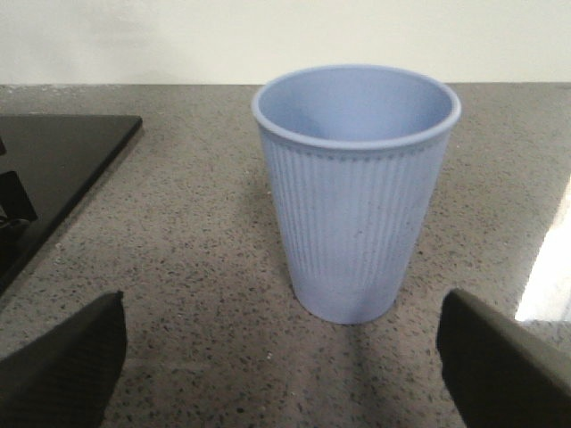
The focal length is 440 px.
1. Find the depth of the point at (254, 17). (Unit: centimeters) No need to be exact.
Looks like 45 cm.
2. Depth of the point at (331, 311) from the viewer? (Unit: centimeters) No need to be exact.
That's 21 cm.
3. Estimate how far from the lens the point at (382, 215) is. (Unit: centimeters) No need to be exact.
Roughly 16 cm.
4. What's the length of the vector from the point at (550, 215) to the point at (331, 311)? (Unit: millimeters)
It comes to 174 mm.
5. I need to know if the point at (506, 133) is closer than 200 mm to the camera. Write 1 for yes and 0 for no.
0
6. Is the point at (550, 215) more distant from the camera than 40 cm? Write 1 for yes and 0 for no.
0
